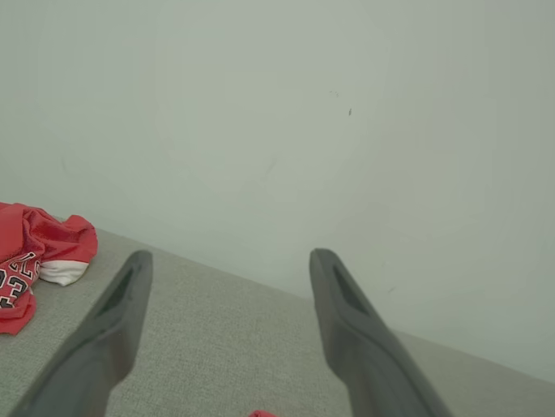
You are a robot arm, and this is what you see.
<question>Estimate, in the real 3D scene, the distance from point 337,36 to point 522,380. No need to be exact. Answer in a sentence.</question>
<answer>The distance of point 337,36 from point 522,380 is about 529 millimetres.</answer>
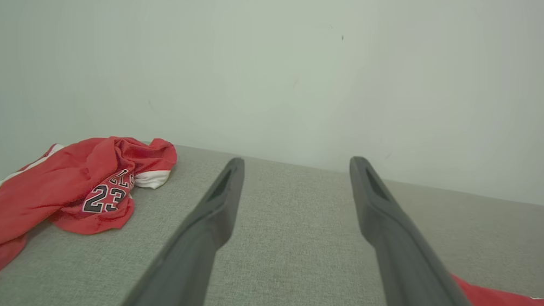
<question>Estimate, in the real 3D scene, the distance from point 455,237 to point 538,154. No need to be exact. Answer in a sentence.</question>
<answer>The distance of point 455,237 from point 538,154 is about 530 millimetres.</answer>
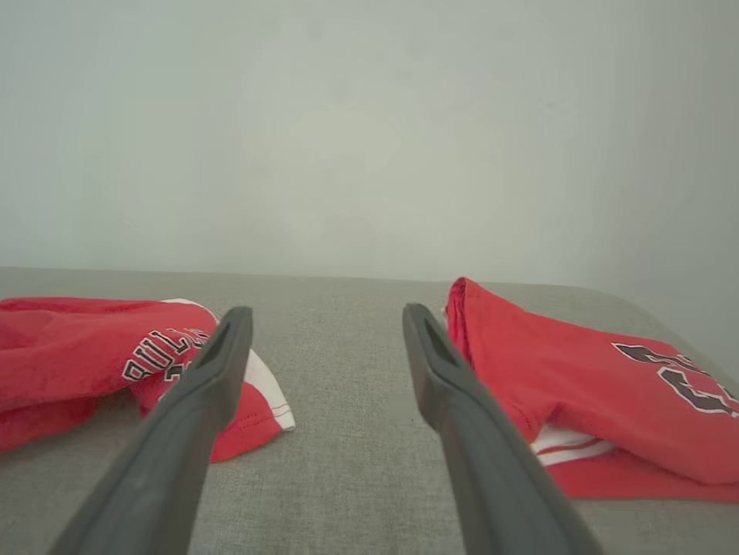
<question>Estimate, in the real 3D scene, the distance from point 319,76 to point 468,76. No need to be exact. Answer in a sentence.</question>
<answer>The distance of point 319,76 from point 468,76 is about 198 millimetres.</answer>
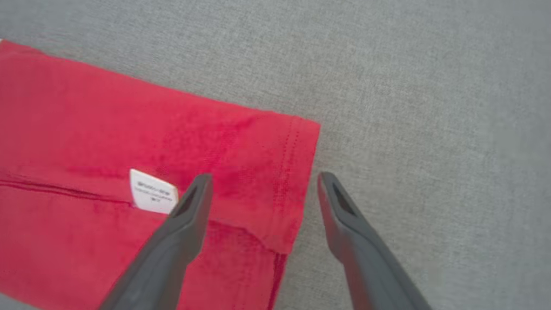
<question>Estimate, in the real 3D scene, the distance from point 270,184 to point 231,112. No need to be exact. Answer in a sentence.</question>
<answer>The distance of point 270,184 from point 231,112 is about 54 millimetres.</answer>
